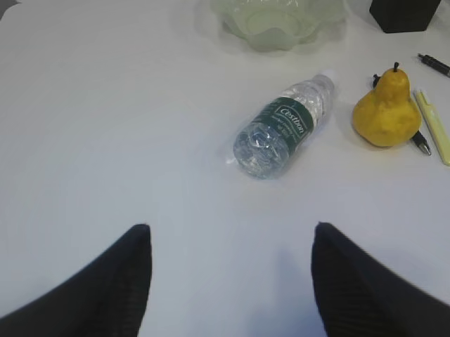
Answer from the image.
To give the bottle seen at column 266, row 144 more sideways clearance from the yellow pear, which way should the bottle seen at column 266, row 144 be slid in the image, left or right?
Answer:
left
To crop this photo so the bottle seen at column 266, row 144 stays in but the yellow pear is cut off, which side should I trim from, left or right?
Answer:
right
